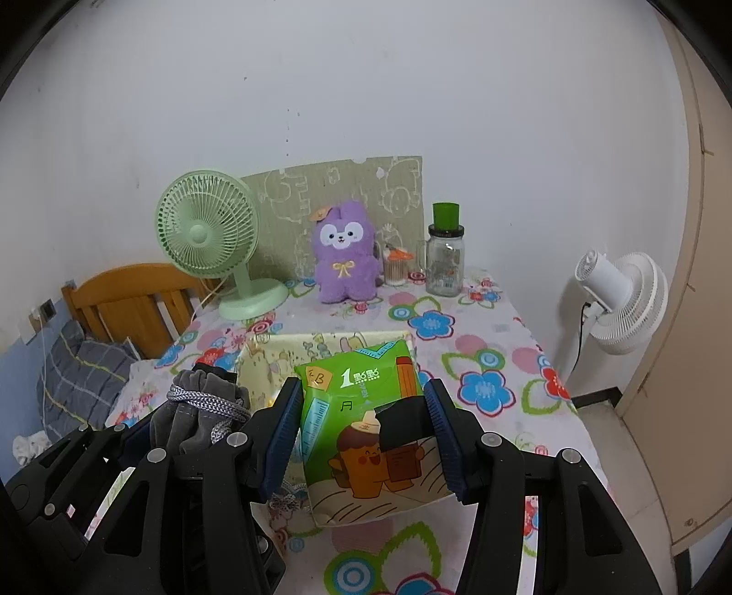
Query: Out of pixel (314, 329) and the green pack at (370, 434), which is closer in?
Result: the green pack at (370, 434)
Query: Pixel (350, 162) — depth (mm)?
Result: 564 millimetres
Query: what is distance of pixel (188, 177) to the camera
(Unit: mm)
Result: 376 millimetres
Query: which of pixel (140, 385) and pixel (401, 204) does the camera see from farther away
Result: pixel (401, 204)
Query: Is pixel (300, 369) more distant from the camera than 53 millimetres?
Result: yep
Query: What's the distance from my viewpoint to pixel (496, 339) (mm)?
Result: 429 millimetres
